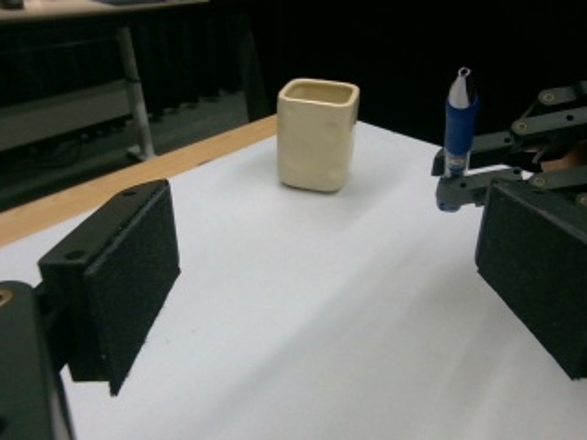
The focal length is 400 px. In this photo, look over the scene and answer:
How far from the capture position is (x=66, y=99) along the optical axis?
60.47 inches

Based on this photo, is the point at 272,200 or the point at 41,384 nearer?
the point at 41,384

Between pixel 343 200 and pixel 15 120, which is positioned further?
pixel 15 120

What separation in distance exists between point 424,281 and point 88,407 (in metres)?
0.27

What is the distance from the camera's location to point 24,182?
5.642 feet

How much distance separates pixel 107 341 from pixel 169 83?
8.012ft

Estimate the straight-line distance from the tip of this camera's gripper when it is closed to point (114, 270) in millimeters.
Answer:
58

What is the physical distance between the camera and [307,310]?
0.32 meters

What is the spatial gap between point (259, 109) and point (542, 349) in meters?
1.31

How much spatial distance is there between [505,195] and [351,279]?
0.849ft

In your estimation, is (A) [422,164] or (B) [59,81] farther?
(B) [59,81]

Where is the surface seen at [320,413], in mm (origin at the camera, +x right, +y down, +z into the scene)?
(17, 120, 245)

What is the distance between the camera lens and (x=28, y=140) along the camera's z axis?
147.9 centimetres

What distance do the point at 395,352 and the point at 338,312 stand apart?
53 mm

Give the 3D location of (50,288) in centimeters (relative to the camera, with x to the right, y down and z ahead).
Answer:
(-4.3, 1.2, 7.0)

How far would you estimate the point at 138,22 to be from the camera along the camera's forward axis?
114.7cm

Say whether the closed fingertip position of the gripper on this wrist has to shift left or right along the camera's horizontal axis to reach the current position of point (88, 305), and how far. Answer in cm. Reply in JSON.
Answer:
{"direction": "left", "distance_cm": 4.7}

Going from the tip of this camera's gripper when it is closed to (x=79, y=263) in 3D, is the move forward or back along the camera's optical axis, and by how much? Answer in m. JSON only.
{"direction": "back", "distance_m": 0.043}

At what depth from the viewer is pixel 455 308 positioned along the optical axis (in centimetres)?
31.7

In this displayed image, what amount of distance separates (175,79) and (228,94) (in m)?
0.46

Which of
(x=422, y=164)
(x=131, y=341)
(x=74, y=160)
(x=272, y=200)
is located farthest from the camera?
(x=74, y=160)

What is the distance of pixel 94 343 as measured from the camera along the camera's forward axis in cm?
7.3

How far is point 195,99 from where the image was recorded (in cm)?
247.4

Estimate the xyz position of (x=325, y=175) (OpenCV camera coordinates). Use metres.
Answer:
(0.036, -0.050, 0.443)

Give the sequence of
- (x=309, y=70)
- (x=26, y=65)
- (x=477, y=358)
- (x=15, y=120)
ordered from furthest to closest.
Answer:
(x=26, y=65)
(x=15, y=120)
(x=309, y=70)
(x=477, y=358)

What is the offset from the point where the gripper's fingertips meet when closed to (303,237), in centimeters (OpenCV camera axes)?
(-0.1, 1.5, 28.2)

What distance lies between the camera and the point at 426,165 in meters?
0.53
